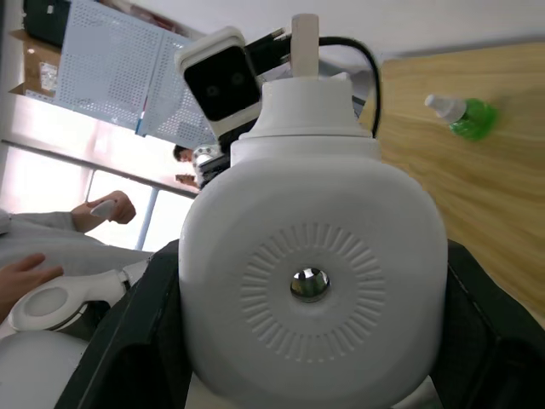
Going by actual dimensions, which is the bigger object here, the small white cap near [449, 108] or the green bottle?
The green bottle.
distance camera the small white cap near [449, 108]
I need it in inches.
14.0 in.
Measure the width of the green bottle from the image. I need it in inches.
1.4 in.
